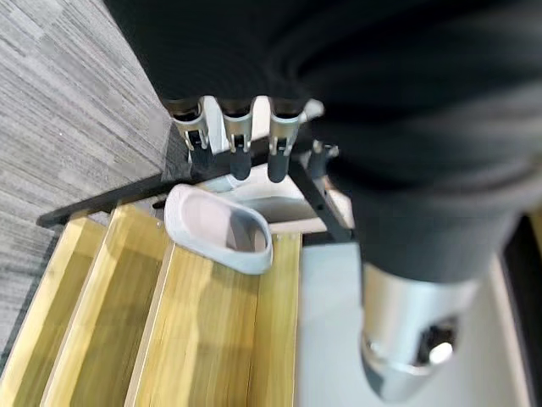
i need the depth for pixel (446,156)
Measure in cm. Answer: 4.8
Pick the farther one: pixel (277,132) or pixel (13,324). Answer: pixel (13,324)
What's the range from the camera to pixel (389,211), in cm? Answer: 5.9
